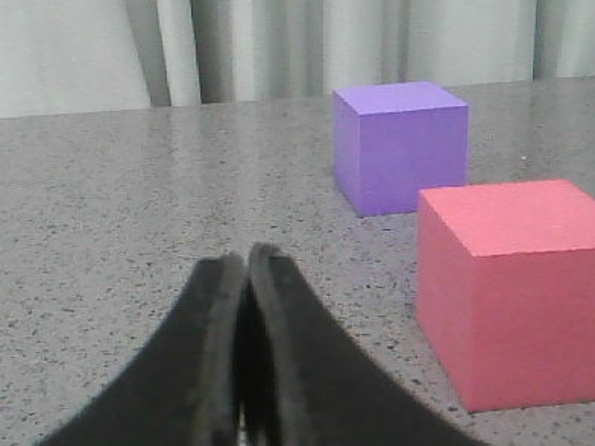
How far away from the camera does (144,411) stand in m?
0.071

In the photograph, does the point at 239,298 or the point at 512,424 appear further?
the point at 512,424

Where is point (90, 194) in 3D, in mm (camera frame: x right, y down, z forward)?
(-130, -17, 461)

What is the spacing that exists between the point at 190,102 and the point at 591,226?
1.479 feet

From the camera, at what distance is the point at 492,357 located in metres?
0.261

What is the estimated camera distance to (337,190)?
1.491 feet

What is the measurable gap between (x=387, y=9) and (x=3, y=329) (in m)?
0.471

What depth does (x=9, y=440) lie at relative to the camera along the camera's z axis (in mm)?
256

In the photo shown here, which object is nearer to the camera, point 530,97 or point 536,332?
point 536,332

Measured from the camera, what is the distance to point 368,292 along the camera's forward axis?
13.48 inches

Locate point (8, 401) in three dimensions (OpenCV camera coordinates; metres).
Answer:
(-0.106, 0.065, 0.276)

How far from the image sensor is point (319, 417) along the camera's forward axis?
0.232 feet

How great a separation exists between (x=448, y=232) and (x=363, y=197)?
0.150 m

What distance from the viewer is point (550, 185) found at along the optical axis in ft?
0.973

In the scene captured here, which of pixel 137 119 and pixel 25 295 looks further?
pixel 137 119

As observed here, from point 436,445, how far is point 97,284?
0.306 m

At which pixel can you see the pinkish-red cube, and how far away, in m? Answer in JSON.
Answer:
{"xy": [533, 290], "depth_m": 0.252}

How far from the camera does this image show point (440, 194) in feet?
0.961
